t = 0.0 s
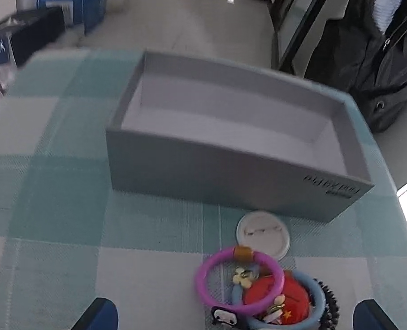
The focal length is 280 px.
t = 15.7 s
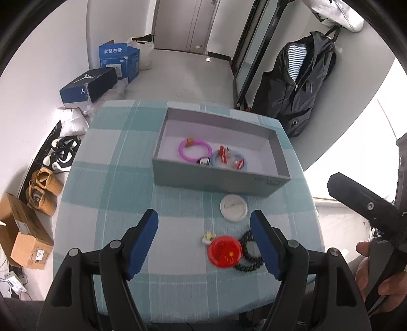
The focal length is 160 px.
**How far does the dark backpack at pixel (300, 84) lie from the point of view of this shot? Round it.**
36 cm

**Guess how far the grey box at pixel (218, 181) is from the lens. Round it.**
20 cm

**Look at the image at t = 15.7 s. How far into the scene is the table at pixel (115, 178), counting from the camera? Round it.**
20 cm

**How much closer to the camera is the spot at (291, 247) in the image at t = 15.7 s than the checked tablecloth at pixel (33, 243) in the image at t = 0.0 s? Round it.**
9 cm

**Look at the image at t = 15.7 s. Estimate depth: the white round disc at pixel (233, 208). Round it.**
22 cm

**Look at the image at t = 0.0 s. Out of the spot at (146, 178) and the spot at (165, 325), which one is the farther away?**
the spot at (146, 178)

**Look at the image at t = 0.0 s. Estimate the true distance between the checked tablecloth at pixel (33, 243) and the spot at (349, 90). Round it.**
53 cm

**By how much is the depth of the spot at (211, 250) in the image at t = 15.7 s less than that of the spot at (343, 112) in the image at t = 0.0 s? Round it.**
5 cm

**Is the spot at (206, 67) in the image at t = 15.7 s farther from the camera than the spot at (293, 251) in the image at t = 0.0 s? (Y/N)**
Y

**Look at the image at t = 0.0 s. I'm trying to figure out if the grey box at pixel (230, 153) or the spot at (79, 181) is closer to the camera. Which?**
the grey box at pixel (230, 153)

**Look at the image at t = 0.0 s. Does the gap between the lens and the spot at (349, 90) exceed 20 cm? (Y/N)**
Y

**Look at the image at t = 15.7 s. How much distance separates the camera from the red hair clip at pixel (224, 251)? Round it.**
18 cm

